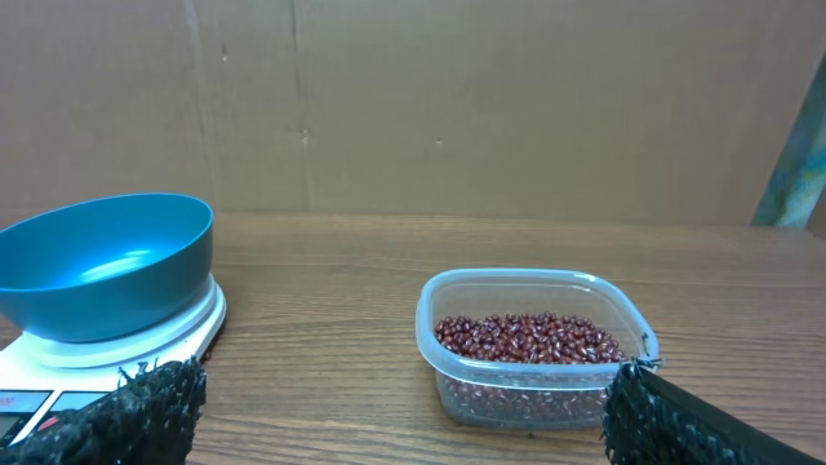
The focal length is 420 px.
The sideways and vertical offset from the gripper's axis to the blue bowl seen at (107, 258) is 29.6 centimeters left and 12.2 centimeters down.
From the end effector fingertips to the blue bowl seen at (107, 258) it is 42.7 centimeters.
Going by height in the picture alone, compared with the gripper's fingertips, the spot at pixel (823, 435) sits lower.
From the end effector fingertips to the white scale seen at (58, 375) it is 34.3 centimeters.
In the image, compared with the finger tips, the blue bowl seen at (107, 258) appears higher.
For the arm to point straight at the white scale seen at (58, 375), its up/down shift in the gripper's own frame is 15.4 centimeters down.
